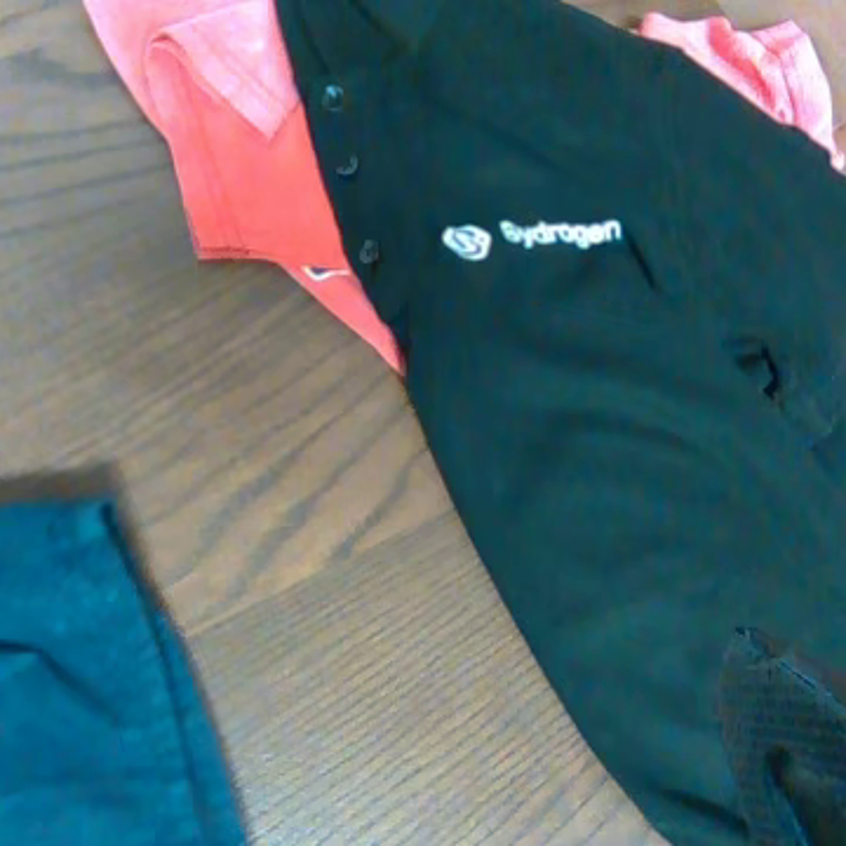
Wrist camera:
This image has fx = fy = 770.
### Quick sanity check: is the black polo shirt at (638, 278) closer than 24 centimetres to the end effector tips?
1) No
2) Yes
1

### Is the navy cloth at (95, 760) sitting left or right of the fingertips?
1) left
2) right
1

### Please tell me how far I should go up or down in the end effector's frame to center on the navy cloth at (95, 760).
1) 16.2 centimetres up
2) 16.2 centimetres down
2

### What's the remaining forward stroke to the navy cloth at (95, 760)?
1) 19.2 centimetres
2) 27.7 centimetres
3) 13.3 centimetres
3

